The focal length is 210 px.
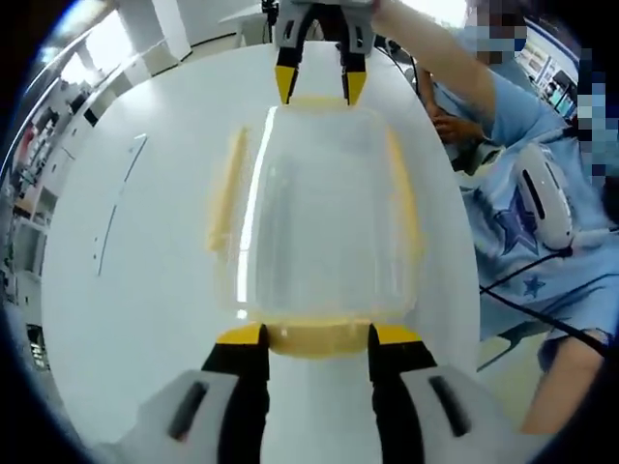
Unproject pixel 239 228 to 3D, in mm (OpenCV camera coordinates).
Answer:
(-84, -3, 215)

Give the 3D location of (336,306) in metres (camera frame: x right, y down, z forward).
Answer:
(0.020, 0.073, 0.186)

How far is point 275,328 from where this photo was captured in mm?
109

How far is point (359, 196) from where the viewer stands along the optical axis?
229 millimetres

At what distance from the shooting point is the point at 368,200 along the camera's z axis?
8.93 inches

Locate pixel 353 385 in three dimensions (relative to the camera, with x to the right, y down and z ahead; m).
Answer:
(0.038, 0.153, 0.157)

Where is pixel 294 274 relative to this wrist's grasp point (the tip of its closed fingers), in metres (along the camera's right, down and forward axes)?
(-0.018, -0.008, 0.074)

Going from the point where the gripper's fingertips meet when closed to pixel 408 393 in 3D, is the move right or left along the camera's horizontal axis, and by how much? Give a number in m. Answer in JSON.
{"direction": "right", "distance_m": 0.034}

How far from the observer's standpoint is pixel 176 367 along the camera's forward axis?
0.155 metres

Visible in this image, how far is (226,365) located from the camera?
2.62 inches

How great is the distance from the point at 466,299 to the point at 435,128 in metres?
0.549

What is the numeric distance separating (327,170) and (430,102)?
70.1 centimetres

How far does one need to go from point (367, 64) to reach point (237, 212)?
0.469 meters

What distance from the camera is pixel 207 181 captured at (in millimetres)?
239

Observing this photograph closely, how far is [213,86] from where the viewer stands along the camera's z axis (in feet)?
1.105

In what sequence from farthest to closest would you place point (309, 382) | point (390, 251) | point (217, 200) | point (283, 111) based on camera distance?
1. point (283, 111)
2. point (217, 200)
3. point (390, 251)
4. point (309, 382)

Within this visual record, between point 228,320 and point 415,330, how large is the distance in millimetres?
193

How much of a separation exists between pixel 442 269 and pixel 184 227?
0.312 m

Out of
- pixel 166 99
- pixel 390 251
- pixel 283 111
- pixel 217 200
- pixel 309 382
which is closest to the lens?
pixel 309 382

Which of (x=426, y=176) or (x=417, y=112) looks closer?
(x=426, y=176)

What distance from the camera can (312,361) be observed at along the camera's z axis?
16.8 centimetres

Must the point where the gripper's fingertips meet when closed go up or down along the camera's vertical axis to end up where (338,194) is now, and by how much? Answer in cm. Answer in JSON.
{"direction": "up", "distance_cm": 9.2}

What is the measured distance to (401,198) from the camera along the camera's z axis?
0.750ft

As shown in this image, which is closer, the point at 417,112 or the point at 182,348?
the point at 182,348

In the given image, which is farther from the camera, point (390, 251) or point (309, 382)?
point (390, 251)

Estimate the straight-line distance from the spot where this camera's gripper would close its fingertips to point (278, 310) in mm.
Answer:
75

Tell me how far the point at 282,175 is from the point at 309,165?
1.40 inches
